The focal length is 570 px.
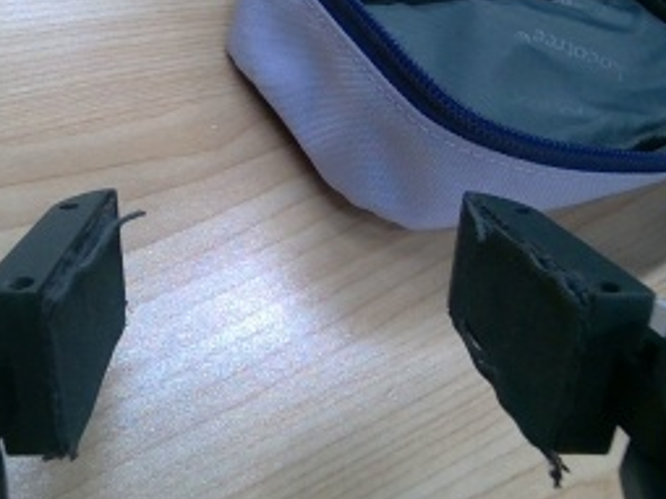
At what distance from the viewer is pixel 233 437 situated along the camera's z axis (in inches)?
4.68

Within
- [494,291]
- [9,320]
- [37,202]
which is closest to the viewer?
[9,320]

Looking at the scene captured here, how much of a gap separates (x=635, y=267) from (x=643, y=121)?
6.1cm

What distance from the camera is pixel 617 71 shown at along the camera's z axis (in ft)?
0.776

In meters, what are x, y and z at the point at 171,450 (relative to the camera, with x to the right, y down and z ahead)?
(-0.033, 0.041, 0.113)

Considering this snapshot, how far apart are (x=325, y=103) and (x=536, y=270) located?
8.3 centimetres

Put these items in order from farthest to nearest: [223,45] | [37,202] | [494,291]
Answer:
[223,45]
[37,202]
[494,291]

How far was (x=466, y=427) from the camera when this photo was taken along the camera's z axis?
14.0 cm

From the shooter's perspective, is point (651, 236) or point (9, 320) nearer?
point (9, 320)

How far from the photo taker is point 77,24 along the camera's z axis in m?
0.165

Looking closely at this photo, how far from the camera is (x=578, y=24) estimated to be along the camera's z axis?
0.248 m

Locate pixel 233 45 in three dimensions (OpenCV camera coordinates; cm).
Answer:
(-3.1, -6.4, 17.5)

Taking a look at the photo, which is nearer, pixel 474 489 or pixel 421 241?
pixel 474 489

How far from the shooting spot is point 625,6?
273mm

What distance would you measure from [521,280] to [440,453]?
0.063 metres

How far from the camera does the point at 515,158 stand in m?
0.133

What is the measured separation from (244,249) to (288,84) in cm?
5.0

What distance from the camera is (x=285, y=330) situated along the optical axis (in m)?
0.137

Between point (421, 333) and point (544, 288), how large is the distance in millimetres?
70

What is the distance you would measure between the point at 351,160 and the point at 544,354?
77mm

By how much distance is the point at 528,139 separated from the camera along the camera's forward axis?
132mm

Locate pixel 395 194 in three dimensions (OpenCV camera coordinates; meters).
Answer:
(0.015, -0.014, 0.145)
